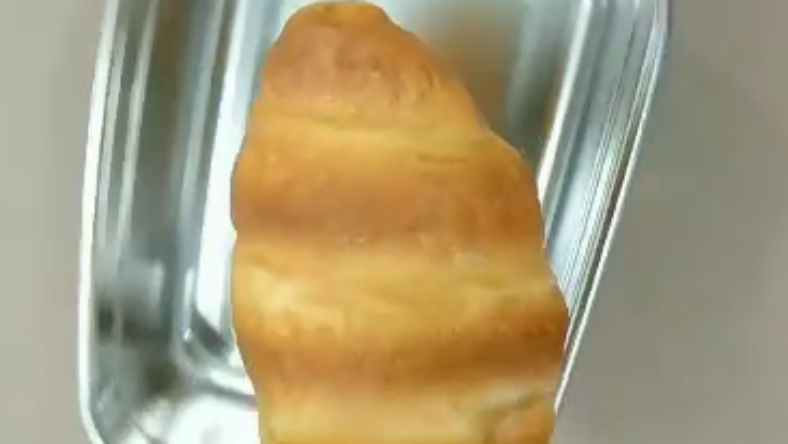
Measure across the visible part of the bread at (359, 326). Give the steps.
Physical size ≈ 4.7 cm
Edge pixels: (233, 326), (567, 326)
Apparent size = 567 − 233 = 334 px
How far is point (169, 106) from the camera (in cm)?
21.1
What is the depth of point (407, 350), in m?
0.098
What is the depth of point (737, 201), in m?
0.225
